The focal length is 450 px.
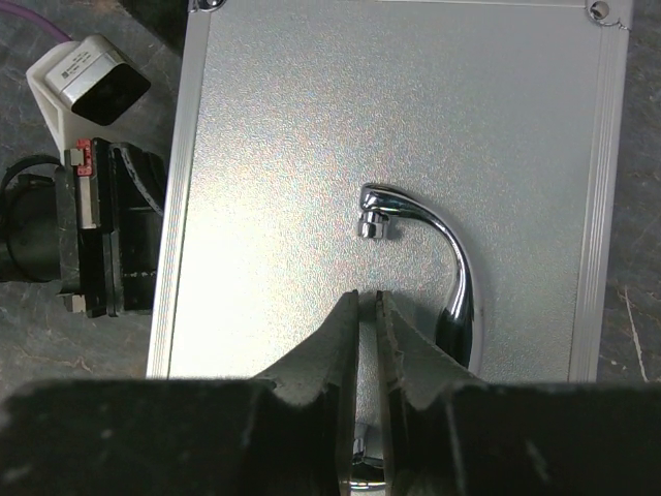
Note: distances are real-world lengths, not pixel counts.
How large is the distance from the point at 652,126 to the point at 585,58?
186 mm

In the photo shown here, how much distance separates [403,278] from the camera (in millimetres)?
152

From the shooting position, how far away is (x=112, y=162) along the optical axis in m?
0.262

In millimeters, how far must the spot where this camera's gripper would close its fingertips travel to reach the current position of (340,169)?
46

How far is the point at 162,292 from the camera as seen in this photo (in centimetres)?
16.8

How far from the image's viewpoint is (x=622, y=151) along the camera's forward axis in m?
0.278

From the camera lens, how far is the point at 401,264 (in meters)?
0.152

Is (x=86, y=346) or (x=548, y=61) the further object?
(x=86, y=346)

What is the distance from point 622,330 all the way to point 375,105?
236 mm

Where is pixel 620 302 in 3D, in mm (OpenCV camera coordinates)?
(190, 36, 275)

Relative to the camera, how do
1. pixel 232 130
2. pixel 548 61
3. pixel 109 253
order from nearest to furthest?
pixel 548 61 < pixel 232 130 < pixel 109 253

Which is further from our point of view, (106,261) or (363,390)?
(106,261)

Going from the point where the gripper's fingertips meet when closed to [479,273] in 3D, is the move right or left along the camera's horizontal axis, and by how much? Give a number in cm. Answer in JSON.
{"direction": "right", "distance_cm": 3.8}

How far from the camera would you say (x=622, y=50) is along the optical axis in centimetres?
13.8

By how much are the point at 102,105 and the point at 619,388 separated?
0.303m

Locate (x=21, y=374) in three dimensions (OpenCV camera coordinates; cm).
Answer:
(-24.1, 9.9, 37.0)

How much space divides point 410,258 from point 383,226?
14 millimetres

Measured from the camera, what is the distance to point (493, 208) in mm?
146

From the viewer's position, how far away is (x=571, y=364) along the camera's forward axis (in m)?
0.139

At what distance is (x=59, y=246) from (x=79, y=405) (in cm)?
26.6

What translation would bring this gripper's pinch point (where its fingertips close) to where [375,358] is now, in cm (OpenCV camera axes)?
(0.3, 2.0, 0.2)

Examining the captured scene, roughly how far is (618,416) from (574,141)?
0.135 metres

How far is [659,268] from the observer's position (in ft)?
0.888

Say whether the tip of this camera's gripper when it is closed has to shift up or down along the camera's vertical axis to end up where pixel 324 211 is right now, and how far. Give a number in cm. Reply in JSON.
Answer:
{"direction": "up", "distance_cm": 3.0}

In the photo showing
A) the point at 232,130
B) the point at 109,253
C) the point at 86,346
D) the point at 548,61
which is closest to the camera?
the point at 548,61

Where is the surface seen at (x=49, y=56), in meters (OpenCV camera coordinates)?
(-0.150, -0.103, 0.253)
